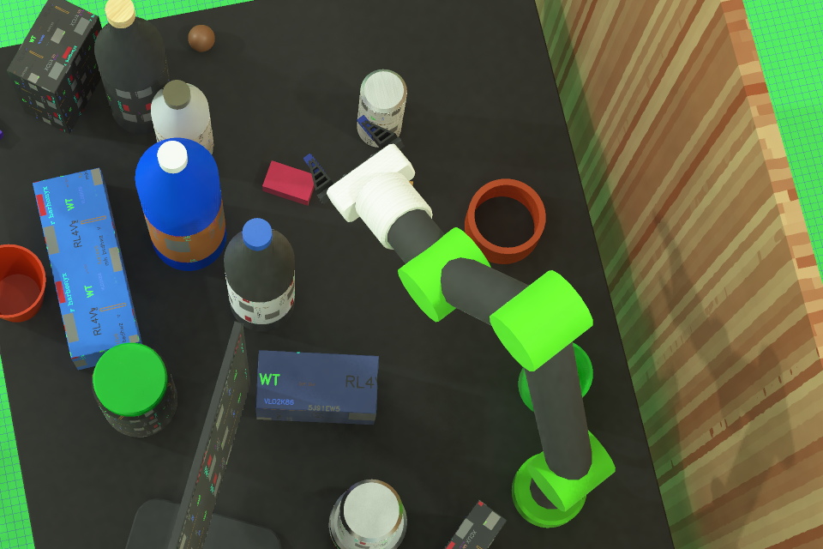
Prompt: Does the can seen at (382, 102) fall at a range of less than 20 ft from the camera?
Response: yes

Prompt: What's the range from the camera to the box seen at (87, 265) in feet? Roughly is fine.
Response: Around 7 ft.

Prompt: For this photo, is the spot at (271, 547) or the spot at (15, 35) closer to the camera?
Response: Going with the spot at (271, 547).

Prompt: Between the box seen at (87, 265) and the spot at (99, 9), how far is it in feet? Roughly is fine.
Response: The distance is about 3 ft.

